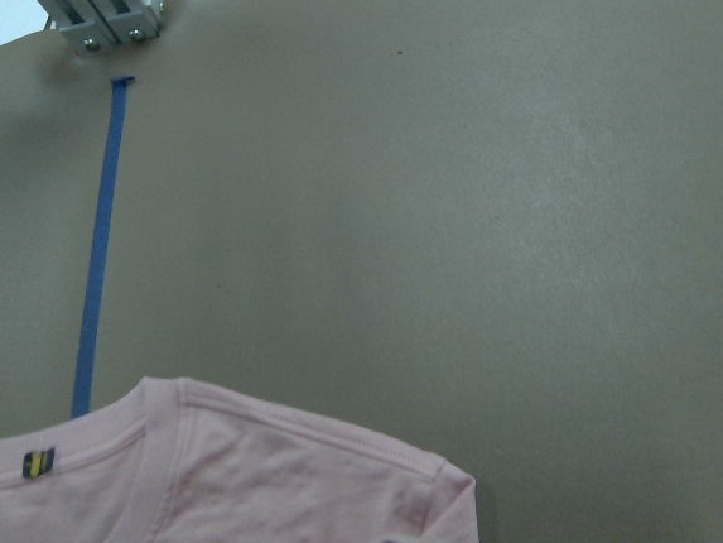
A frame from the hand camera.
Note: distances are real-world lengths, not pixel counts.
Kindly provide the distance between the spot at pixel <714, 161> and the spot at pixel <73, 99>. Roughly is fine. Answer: 0.38 meters
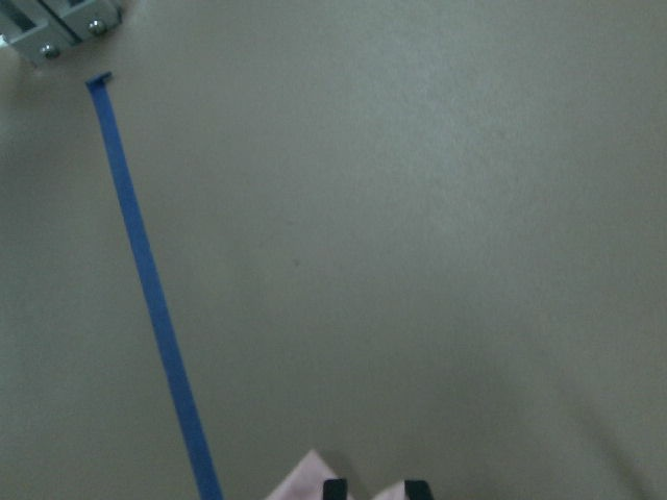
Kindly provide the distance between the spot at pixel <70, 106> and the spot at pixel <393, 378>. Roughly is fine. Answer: 0.24 meters
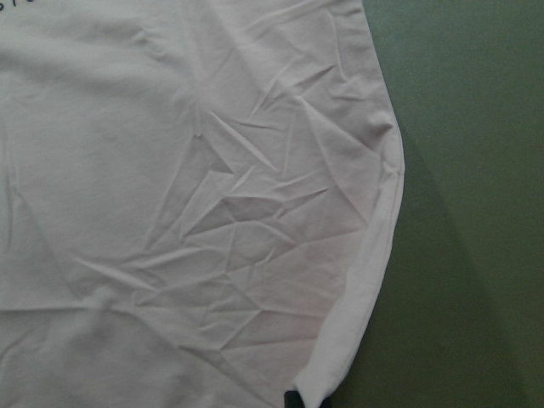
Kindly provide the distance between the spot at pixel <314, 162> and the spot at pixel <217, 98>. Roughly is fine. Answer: 0.07 meters
